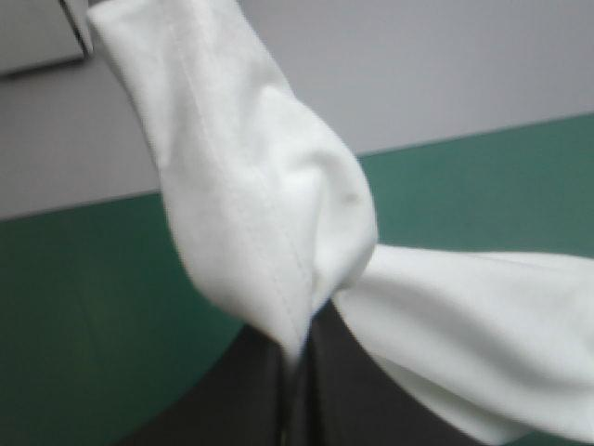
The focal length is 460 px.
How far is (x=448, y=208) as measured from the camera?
578mm

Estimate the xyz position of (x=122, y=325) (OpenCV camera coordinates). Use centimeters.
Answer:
(-19.3, 14.3, 52.4)

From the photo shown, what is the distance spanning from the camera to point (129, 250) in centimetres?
57.8

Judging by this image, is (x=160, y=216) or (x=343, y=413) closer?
(x=343, y=413)

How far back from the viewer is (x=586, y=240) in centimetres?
54.9

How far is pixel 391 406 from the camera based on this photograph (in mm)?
68

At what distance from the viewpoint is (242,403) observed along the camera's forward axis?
2.70 inches

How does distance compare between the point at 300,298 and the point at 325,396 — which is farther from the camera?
the point at 300,298

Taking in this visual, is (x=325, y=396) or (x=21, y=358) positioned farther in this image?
(x=21, y=358)

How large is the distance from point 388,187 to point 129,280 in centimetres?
34.3

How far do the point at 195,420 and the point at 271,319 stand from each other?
3.2cm

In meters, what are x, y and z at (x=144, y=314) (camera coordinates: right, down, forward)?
(-0.171, 0.132, 0.531)

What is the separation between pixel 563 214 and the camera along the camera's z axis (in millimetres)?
570

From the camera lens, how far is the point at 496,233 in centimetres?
55.8

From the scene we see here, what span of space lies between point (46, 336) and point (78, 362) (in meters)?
0.052

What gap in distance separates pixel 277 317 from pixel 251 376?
1.7 centimetres

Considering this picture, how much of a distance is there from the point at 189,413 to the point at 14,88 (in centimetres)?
156.3

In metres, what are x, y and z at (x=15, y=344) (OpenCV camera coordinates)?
(-0.309, 0.160, 0.516)

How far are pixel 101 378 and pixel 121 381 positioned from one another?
0.071ft

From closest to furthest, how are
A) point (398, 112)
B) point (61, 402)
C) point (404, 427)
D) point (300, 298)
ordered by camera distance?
point (404, 427) → point (300, 298) → point (61, 402) → point (398, 112)

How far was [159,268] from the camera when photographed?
0.563 meters

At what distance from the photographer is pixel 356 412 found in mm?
66

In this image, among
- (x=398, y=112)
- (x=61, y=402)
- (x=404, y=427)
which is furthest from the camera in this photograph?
(x=398, y=112)
